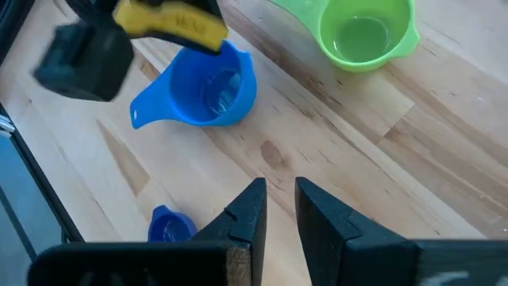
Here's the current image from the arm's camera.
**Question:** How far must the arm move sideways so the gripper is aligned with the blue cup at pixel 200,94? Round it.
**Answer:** It comes to 0.07 m to the left.

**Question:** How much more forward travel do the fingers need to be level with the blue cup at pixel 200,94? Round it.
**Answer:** 0.16 m in the pointing direction.

